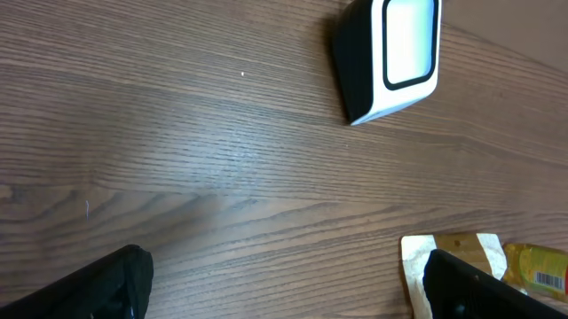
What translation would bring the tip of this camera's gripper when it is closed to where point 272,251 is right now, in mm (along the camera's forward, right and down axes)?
(191, -12, 57)

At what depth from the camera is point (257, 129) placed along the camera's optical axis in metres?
0.285

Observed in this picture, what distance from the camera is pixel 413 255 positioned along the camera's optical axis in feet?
1.141

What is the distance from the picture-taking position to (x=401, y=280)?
353 millimetres

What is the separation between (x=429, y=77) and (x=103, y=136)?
0.306m

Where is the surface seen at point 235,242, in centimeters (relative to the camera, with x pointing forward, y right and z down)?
(27.2, -4.6, 7.7)

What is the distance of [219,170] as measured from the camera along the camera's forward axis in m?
0.269

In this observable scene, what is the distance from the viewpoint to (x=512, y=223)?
44.6 centimetres

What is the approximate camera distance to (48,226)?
0.215 metres

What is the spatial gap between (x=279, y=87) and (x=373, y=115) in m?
0.100

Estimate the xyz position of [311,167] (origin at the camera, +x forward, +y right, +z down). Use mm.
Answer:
(308, 29, 8)

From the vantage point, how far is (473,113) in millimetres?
418

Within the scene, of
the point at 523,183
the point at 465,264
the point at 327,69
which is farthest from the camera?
the point at 523,183

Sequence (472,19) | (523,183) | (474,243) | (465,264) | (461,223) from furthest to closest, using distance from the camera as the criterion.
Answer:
(523,183) → (472,19) → (461,223) → (474,243) → (465,264)

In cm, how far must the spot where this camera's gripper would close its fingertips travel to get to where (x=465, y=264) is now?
5.4

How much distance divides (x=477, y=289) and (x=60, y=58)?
0.956ft

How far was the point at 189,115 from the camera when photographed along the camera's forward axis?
26.0 centimetres

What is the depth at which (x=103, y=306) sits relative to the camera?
2.98 inches

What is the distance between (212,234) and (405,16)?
0.262m

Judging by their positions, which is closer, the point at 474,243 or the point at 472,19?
the point at 474,243

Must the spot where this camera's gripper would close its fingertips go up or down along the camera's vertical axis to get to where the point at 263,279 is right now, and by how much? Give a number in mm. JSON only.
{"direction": "down", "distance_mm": 83}

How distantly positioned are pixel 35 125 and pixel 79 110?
0.030 m

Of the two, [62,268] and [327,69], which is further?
[327,69]

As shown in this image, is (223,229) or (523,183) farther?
(523,183)

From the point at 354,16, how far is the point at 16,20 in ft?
0.887

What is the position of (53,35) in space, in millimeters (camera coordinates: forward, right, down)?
(221, -179, -97)

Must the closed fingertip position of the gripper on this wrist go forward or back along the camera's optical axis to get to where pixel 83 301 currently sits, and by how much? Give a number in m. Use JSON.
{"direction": "back", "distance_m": 0.028}
